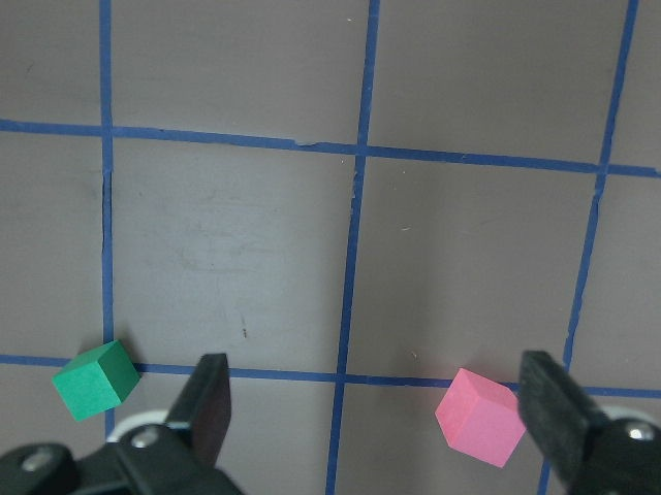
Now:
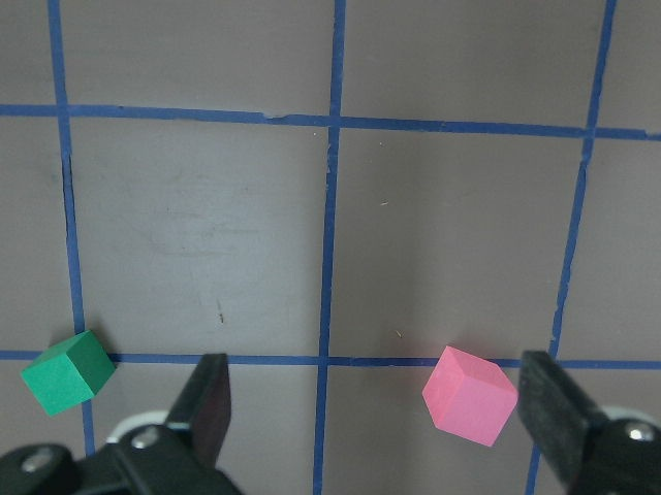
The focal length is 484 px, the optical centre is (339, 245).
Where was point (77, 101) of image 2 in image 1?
[121, 123]
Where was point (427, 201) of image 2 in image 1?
[446, 228]
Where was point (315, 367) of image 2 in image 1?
[332, 384]
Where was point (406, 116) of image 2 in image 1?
[429, 147]
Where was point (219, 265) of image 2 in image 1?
[245, 282]
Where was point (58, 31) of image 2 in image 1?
[108, 58]
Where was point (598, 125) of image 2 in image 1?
[611, 162]
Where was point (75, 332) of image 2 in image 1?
[104, 341]
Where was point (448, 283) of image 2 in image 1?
[464, 307]
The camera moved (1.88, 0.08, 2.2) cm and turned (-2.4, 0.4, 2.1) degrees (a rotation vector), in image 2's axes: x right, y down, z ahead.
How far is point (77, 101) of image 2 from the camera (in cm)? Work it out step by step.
Match in image 1: (121, 123)
Lens distortion: small
Corrected for the turn = (121, 123) rotated by (2.4, -0.4, -2.1) degrees = (110, 109)
Shift in x = 110 - 77 = 33 px
Pixels from centre = 110 - 339 = -229 px
Depth = (focal length * move right - pixels from centre * move ahead) / shift = (484 * 1.88 - (-229) * 2.2) / 33 = (909.92 - (-503.8)) / 33 = 1413.72 / 33 = 42.8 cm
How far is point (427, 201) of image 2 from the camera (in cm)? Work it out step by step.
Match in image 1: (446, 228)
Lens distortion: small
Corrected for the turn = (446, 228) rotated by (2.4, -0.4, -2.1) degrees = (442, 204)
Shift in x = 442 - 427 = 15 px
Pixels from centre = 442 - 339 = 103 px
Depth = (focal length * move right - pixels from centre * move ahead) / shift = (484 * 1.88 - 103 * 2.2) / 15 = (909.92 - 226.6) / 15 = 683.32 / 15 = 45.6 cm
